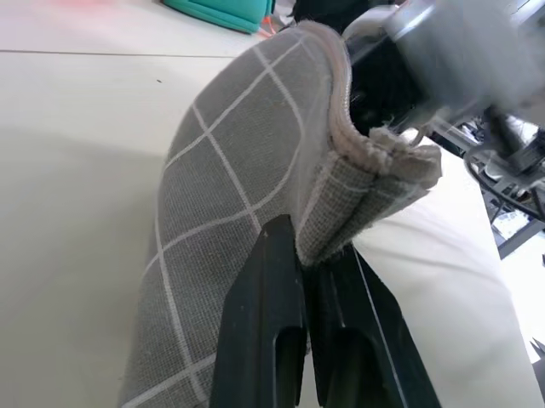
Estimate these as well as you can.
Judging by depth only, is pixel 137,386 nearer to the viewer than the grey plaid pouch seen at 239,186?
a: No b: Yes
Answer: b
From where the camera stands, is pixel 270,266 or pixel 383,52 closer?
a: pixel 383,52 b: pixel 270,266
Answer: b
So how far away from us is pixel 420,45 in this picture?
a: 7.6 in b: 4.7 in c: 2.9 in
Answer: b
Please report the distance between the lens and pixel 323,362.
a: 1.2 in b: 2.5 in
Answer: b
